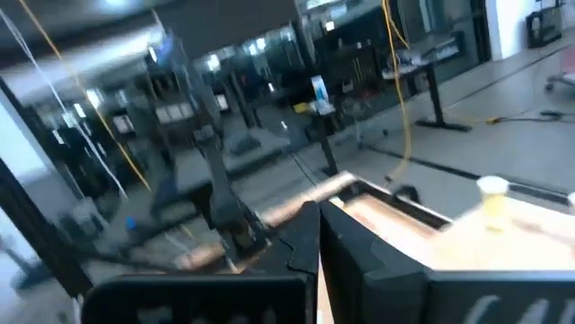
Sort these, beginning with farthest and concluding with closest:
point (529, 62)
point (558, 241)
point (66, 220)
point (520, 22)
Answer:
1. point (520, 22)
2. point (529, 62)
3. point (66, 220)
4. point (558, 241)

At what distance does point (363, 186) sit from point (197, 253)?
1.706ft

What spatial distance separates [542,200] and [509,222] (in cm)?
186.3

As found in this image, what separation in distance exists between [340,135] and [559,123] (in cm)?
219.6

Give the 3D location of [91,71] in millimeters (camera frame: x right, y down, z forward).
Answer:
(-2123, -947, 3028)

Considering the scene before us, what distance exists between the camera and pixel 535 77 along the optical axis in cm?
353.8

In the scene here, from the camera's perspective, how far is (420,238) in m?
0.597

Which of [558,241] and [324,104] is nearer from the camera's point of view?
[558,241]

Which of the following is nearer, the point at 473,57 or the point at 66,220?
the point at 66,220

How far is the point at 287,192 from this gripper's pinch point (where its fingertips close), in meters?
2.983

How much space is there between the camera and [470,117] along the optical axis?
10.420ft

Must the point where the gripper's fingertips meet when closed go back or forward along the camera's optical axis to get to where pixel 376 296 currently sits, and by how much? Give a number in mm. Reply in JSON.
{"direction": "back", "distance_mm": 58}

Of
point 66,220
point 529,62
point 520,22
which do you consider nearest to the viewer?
point 66,220

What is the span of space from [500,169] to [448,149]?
23.42 inches

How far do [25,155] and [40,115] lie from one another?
424mm

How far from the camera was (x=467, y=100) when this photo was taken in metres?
3.653

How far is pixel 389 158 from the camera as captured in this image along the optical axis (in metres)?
2.996

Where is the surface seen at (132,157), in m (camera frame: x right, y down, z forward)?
(-1.788, -0.044, 3.222)

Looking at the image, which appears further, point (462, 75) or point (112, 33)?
point (462, 75)

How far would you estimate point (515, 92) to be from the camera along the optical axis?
335.5cm

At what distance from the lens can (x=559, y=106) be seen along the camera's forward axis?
105.88 inches

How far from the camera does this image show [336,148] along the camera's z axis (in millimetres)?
3829

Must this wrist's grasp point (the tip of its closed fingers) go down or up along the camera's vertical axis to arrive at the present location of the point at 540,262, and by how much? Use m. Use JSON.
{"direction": "down", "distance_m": 0.087}

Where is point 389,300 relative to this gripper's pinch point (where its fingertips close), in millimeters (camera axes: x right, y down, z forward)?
(5, 4, -63)

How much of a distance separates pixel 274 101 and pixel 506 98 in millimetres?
2713

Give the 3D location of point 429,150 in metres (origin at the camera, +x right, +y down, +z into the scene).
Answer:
(1.330, -0.109, 2.847)

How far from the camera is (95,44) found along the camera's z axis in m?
2.975
